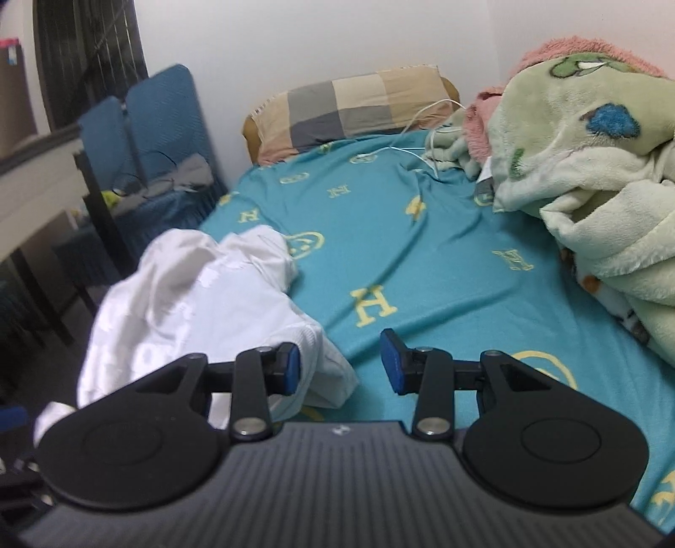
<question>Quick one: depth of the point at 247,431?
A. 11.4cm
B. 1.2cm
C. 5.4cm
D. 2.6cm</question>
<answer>C. 5.4cm</answer>
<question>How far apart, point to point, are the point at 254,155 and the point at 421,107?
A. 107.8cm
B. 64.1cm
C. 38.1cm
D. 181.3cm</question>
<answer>B. 64.1cm</answer>
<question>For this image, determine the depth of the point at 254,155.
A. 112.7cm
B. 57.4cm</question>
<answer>A. 112.7cm</answer>
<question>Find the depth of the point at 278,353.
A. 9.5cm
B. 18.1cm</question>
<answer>A. 9.5cm</answer>
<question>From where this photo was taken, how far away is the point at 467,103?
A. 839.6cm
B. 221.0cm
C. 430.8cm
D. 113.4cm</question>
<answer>D. 113.4cm</answer>
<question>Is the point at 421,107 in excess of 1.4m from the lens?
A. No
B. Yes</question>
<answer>A. No</answer>
